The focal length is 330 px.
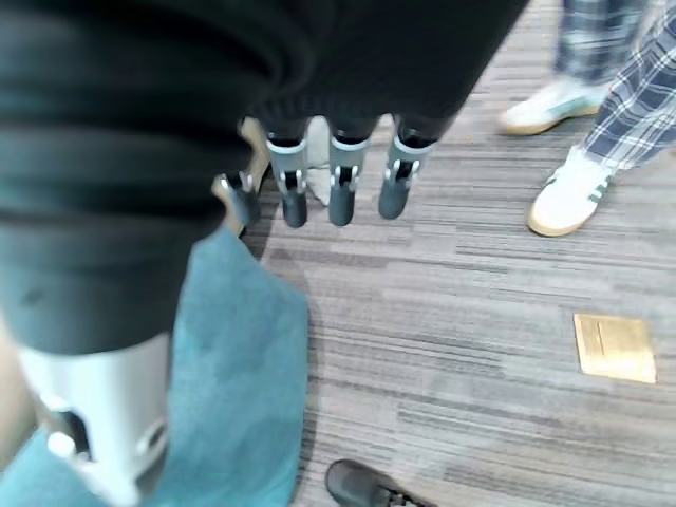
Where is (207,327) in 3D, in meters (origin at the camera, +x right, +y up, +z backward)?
(-0.140, -0.071, -0.407)

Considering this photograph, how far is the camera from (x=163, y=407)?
76mm

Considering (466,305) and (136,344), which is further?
(466,305)

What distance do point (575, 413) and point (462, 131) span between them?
65.6cm

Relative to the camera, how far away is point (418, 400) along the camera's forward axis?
554 millimetres

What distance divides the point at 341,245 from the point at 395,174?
1.970ft

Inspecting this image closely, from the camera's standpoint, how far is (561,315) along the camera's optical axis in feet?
1.890

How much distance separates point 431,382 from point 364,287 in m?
0.214

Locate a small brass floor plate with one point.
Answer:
(615, 346)

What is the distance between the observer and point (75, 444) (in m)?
0.065

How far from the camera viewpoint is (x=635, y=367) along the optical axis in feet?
1.699

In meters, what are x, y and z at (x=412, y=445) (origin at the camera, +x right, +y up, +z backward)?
(0.142, -0.276, -0.526)

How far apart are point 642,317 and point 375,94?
0.711 m

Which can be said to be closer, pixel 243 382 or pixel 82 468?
pixel 82 468

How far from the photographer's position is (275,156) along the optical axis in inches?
5.93

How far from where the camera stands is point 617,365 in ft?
1.718

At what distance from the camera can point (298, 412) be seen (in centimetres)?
52.7

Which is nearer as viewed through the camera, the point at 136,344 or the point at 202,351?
the point at 136,344
